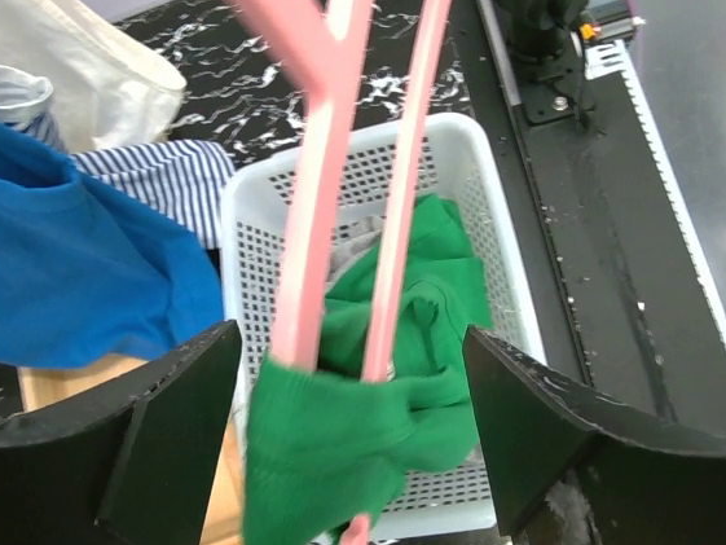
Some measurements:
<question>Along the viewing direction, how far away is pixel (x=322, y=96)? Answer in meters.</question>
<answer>0.126</answer>
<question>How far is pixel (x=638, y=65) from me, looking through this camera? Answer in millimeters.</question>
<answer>538</answer>
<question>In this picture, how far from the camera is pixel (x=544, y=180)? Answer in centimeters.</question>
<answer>53.2</answer>
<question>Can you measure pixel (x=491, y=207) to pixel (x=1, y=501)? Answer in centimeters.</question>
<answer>42.0</answer>
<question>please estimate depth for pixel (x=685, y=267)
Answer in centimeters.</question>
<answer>47.8</answer>
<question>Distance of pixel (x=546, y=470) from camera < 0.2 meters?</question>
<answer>Yep</answer>
